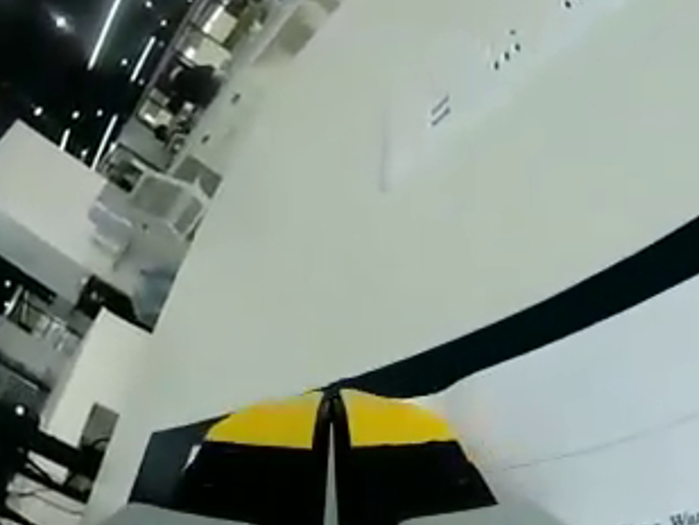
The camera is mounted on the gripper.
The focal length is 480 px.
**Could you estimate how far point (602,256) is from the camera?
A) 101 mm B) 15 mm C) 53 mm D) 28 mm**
A

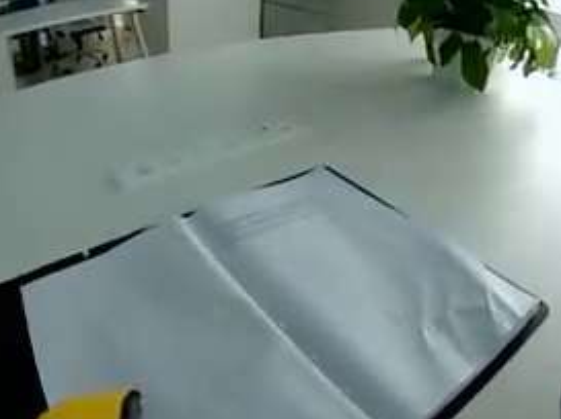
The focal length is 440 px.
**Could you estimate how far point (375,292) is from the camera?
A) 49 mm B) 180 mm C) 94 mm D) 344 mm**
D

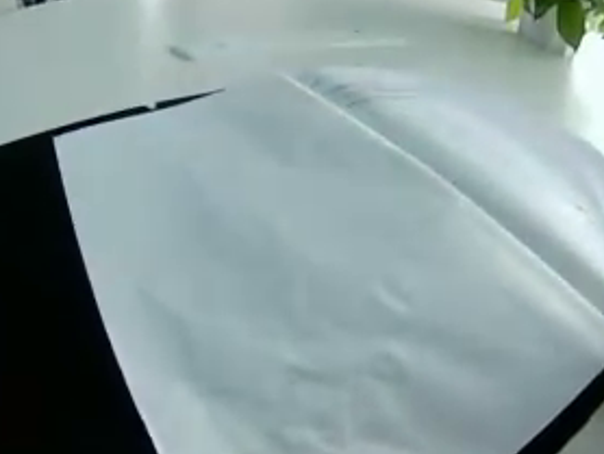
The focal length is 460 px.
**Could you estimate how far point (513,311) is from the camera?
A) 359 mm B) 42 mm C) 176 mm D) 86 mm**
C

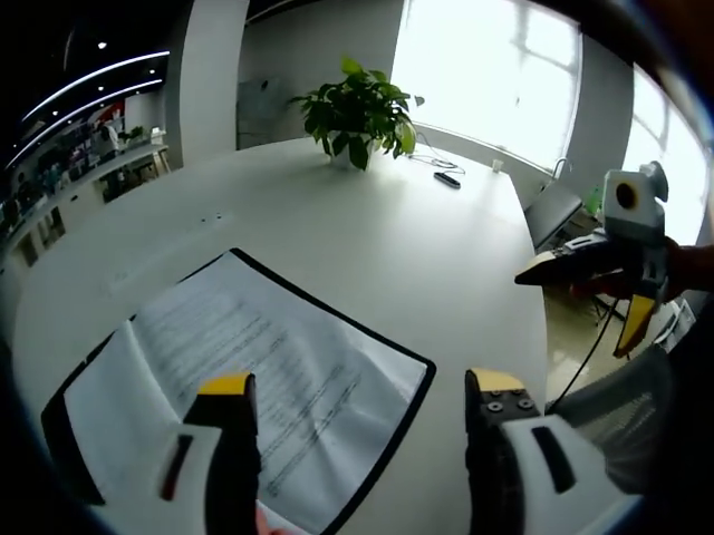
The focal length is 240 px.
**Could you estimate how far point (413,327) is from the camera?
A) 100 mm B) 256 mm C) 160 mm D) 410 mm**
B

